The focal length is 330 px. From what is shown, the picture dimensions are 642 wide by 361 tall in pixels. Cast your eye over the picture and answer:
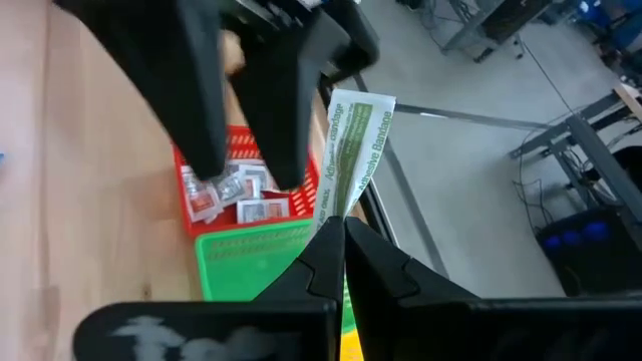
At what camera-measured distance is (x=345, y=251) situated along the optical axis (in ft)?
0.31

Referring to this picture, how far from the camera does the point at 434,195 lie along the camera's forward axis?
1968 millimetres

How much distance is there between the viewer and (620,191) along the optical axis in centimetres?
200.4

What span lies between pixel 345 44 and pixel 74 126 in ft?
1.01

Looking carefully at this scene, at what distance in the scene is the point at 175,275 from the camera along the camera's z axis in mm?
305

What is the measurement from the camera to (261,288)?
1.104 feet

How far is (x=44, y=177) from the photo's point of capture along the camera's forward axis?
0.29 meters

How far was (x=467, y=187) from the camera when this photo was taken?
2167 mm

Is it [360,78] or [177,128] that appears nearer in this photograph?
[177,128]

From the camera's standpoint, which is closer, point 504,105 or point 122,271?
point 122,271

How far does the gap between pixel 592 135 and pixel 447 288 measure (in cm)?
278.1

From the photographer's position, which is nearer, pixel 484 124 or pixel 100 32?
pixel 100 32

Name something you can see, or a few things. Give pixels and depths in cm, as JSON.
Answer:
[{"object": "red bin", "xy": [252, 205], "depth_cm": 36.5}, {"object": "green-printed packet", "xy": [340, 205], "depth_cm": 11.0}]

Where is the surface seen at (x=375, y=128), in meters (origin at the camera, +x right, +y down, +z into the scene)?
(0.018, -0.016, 0.105)

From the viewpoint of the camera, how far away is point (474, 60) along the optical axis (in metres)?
3.24

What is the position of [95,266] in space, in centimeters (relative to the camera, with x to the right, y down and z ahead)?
(-19.1, 7.5, 27.8)

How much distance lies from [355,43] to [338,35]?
0.03 m

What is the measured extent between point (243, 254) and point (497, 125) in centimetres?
299.6
